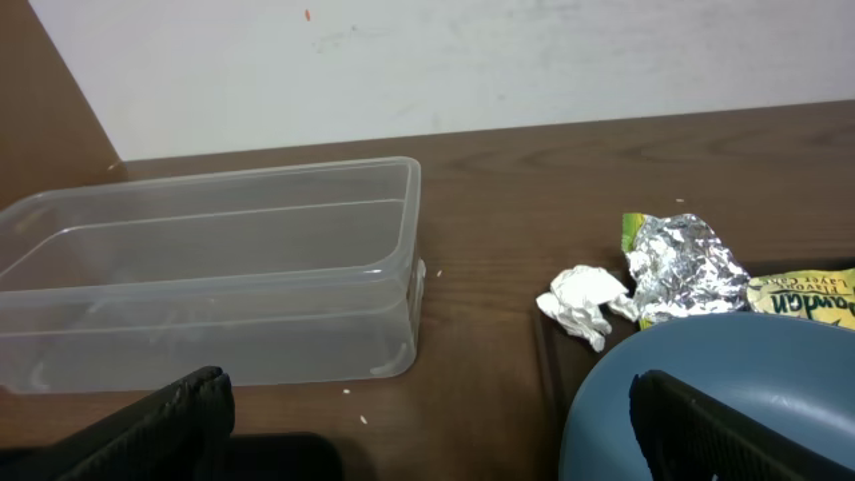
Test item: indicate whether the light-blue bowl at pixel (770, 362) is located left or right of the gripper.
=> Right.
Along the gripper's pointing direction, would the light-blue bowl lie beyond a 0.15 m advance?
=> No.
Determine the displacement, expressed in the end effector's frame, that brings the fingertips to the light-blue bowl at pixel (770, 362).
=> 0.175 m to the right, 0.081 m down, 0.101 m forward.
